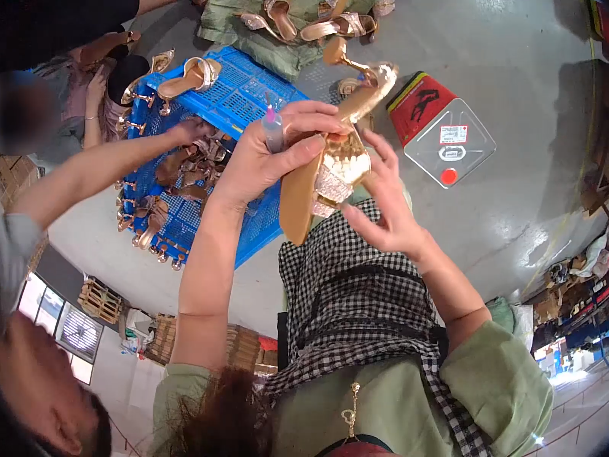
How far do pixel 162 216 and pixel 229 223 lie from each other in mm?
942

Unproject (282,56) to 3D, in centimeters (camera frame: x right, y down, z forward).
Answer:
(-8.8, -61.8, 67.2)

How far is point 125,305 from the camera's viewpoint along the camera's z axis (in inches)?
237.97

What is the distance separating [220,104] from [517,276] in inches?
108.01

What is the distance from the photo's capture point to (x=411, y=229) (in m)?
0.265

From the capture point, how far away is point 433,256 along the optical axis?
11.11 inches

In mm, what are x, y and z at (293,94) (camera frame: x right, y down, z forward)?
(-45, -497, 767)

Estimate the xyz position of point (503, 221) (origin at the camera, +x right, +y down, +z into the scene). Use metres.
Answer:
(1.274, -0.037, 1.091)

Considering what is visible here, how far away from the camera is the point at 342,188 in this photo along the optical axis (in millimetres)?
215

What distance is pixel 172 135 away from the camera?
1.489ft

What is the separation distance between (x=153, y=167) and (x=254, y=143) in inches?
34.28

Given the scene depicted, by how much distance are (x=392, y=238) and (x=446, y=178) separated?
54.0 centimetres

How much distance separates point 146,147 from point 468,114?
0.801 meters

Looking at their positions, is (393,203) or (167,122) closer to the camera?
(393,203)

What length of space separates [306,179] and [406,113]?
62.2cm

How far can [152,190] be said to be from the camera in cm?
100.4

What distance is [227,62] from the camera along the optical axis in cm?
59.4

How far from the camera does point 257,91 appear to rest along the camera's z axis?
62.0 centimetres

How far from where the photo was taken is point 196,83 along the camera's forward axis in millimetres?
445
